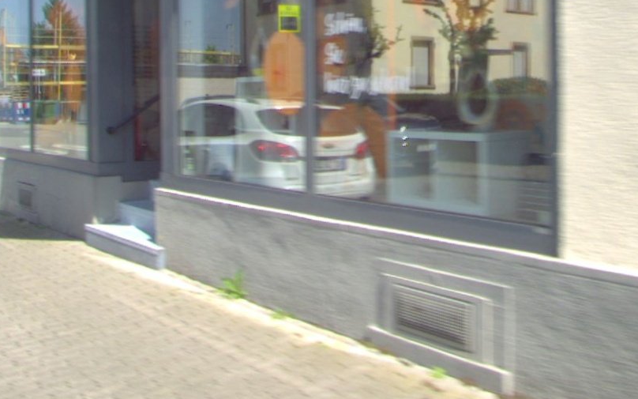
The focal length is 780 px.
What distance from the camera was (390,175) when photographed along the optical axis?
5091 millimetres

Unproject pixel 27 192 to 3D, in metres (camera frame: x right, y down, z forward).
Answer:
(-3.42, -0.10, 9.33)

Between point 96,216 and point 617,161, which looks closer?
point 617,161

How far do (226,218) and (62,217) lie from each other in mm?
3523

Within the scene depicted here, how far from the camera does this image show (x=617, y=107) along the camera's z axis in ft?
10.1

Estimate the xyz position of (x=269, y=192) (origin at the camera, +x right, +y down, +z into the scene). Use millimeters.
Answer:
(-344, -55, 5577)

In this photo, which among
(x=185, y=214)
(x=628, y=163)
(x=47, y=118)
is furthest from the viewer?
(x=47, y=118)

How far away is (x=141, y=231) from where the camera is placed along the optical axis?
7.38 m

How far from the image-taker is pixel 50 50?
1009 centimetres

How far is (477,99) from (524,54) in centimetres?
42

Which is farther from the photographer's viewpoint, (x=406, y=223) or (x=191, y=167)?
(x=191, y=167)

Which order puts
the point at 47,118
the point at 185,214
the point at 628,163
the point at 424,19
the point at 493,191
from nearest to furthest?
the point at 628,163
the point at 493,191
the point at 424,19
the point at 185,214
the point at 47,118

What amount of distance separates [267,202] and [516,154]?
1797mm

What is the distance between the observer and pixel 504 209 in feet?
13.4

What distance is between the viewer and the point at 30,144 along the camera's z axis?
34.5ft

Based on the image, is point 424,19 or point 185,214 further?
point 185,214

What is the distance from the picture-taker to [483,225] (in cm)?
400

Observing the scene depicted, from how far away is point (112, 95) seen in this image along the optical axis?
762 cm

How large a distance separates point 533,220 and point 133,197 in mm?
4826

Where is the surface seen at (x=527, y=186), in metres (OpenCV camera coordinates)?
(1.12, -0.07, 4.16)

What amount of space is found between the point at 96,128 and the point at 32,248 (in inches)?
50.8

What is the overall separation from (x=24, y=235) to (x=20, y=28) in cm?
377

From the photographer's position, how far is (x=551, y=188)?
334 cm
